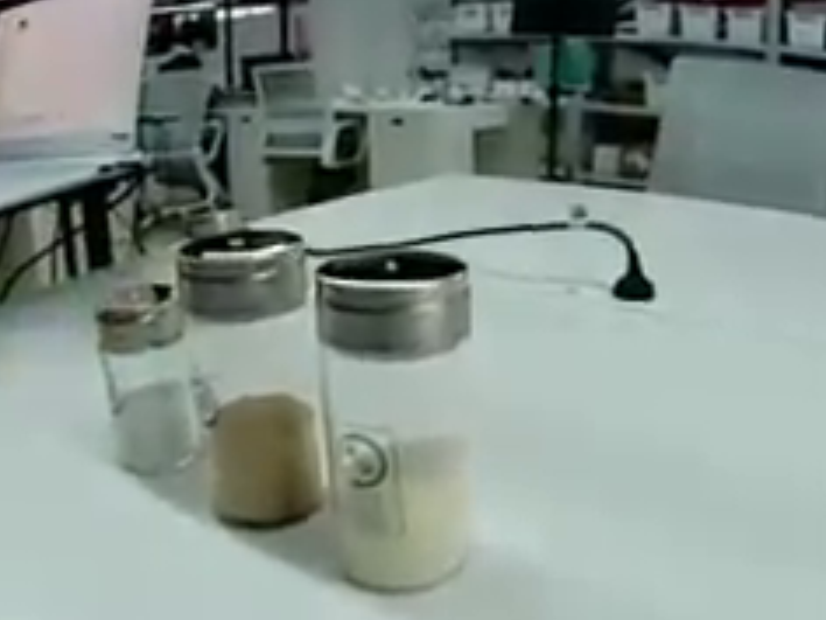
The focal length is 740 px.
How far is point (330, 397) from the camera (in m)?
0.27
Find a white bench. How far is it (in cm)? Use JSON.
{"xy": [824, 530], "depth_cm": 31.2}
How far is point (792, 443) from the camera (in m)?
0.39
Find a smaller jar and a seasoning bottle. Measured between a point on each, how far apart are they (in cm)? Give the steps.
Smaller jar: at (155, 380), depth ≈ 34.9 cm
Seasoning bottle: at (397, 418), depth ≈ 25.6 cm
Difference across the image ≈ 13.3 cm
Depth difference = 34.9 - 25.6 = 9.3 cm
Straight-line distance = sqrt(difference across the image^2 + depth difference^2) = sqrt(13.3^2 + 9.3^2) = 16.2 cm
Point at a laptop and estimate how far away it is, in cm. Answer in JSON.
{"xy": [57, 61], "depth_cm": 70.0}
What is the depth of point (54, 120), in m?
0.71
